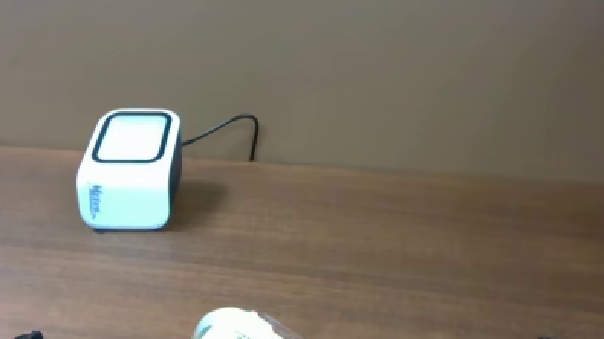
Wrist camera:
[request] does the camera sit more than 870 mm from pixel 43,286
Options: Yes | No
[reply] No
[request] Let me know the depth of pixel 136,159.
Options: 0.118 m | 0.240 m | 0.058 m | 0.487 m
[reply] 0.487 m
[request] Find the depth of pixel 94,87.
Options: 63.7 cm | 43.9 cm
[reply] 63.7 cm
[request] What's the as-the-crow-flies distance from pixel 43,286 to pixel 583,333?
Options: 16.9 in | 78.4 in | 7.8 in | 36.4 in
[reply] 16.9 in
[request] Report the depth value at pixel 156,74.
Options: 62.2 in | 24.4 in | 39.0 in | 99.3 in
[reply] 24.4 in
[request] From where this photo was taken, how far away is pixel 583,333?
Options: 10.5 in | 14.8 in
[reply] 14.8 in
